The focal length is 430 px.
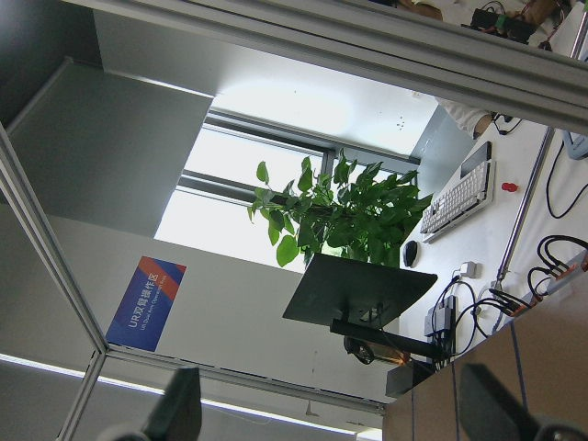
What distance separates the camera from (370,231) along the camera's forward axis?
3.027m

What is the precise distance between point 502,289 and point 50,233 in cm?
99.0

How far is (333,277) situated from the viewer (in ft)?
3.647

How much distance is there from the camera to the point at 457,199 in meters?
1.299

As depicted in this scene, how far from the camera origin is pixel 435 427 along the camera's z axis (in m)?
1.014

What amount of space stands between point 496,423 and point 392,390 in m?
1.340

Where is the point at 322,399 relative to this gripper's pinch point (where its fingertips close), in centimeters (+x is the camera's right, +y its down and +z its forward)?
(7.4, 50.8, 119.2)

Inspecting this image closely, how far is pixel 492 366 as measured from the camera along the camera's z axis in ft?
2.764

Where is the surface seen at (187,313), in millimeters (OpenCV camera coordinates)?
(-662, 572, 2621)

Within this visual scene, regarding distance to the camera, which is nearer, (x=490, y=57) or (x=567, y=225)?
(x=490, y=57)

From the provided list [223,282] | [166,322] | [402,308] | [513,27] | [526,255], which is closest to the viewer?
[526,255]

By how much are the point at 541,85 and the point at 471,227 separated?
0.889 m

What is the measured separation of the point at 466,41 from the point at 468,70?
2.6 centimetres

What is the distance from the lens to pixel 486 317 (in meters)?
1.028

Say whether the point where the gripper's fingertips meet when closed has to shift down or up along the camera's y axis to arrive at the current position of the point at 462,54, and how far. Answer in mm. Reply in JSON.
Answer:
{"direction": "up", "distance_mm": 212}

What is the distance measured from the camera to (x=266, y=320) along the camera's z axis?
268.8 centimetres

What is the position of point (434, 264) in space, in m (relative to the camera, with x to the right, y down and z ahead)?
(0.464, 0.147, 1.437)

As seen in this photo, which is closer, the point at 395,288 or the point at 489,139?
the point at 395,288

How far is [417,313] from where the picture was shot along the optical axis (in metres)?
1.470

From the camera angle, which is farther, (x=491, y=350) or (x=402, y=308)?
(x=402, y=308)

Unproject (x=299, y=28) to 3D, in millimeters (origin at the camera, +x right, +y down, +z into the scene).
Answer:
(4, -178, 396)

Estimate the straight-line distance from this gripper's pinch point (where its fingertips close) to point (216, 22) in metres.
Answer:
0.351

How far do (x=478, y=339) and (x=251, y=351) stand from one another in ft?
5.696

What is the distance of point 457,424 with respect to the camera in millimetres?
917

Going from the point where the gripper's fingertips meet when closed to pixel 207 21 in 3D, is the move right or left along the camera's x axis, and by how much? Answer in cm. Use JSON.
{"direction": "left", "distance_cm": 9.5}

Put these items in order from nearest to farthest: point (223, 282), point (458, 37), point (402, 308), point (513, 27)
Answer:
point (458, 37), point (513, 27), point (402, 308), point (223, 282)

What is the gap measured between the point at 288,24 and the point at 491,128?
3.480ft
